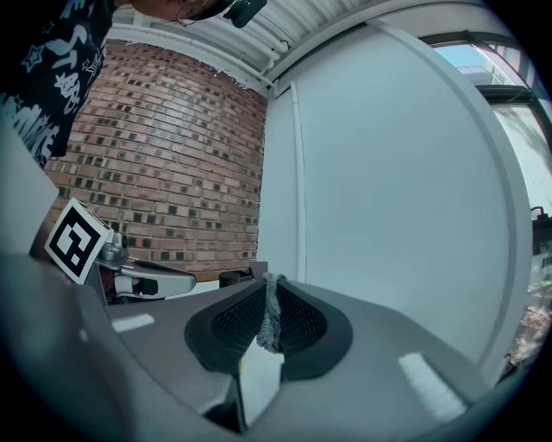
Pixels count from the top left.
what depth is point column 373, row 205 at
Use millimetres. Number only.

420

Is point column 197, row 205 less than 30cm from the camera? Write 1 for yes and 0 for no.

0

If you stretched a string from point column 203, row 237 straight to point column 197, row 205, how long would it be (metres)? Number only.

0.188

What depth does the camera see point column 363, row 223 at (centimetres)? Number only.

44.0

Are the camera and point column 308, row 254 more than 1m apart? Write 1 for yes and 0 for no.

0

